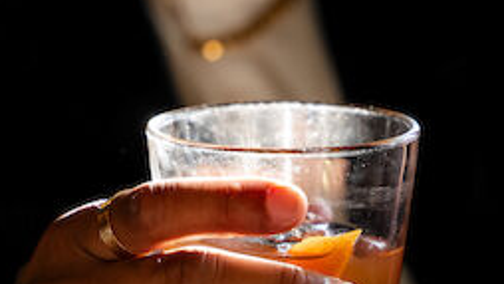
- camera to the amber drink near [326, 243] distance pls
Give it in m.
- about 0.522 metres
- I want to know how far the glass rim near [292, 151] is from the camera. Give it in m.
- about 0.510 metres
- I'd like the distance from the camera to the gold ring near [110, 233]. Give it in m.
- about 0.518 metres
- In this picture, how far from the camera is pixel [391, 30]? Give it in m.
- about 0.768 metres
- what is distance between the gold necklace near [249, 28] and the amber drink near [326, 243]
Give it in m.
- about 0.315 metres
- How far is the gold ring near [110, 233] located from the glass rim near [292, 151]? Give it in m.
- about 0.058 metres
